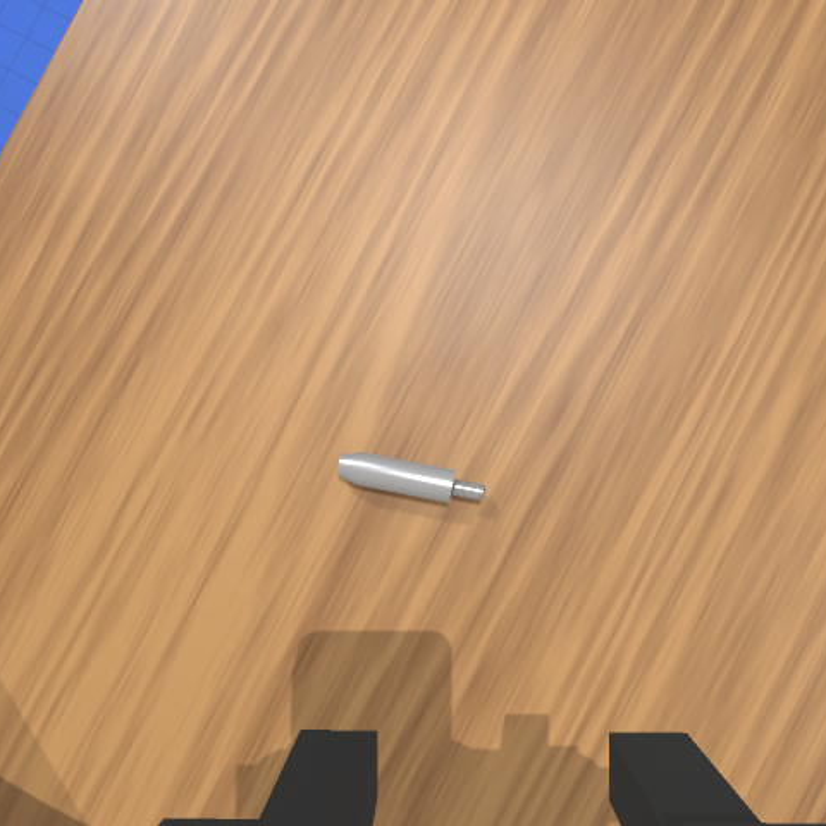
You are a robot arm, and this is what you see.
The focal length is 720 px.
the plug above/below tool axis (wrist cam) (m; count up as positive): +0.04
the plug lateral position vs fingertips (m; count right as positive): -0.02
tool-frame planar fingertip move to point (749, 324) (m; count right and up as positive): +0.10, +0.10
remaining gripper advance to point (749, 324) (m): 0.11
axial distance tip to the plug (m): 0.11
